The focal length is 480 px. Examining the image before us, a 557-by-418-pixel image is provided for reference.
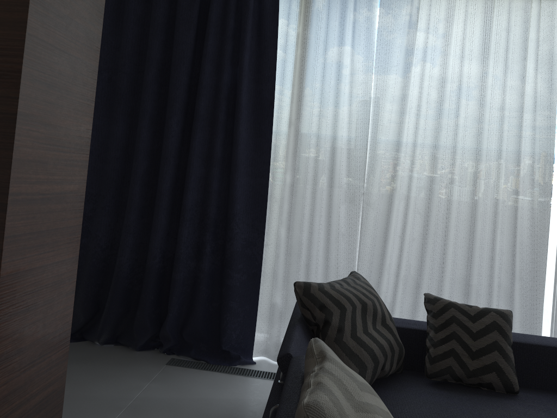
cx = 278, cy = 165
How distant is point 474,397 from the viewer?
6.59 ft

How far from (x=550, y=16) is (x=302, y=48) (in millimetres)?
1517

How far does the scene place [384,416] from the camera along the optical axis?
117 cm

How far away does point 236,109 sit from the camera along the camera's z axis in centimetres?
305

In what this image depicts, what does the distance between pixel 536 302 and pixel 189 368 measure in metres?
2.11

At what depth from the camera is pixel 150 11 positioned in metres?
3.19

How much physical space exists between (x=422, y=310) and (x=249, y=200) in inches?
50.1

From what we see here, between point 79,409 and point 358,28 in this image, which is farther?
point 358,28

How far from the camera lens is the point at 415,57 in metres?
3.06

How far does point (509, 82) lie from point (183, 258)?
231 centimetres

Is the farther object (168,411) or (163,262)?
(163,262)

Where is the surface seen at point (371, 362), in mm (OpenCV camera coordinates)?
(375, 790, 1930)

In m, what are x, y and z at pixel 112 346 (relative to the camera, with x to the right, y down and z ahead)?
(-1.06, 1.15, 3.08)

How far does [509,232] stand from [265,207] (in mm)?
1488

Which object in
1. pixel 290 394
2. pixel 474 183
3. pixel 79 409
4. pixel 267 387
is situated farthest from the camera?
pixel 474 183

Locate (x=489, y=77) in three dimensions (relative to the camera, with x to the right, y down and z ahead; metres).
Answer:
(1.31, -0.55, 2.98)

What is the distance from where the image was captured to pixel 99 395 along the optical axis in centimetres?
241

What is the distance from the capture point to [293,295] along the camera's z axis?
307 centimetres

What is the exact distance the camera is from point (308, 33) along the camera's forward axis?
10.0 ft

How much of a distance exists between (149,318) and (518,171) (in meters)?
2.45

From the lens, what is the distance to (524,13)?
9.58 feet

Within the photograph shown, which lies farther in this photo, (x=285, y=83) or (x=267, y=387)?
(x=285, y=83)

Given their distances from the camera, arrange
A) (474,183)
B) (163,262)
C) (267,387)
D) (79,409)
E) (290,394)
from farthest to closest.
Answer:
(163,262)
(474,183)
(267,387)
(79,409)
(290,394)
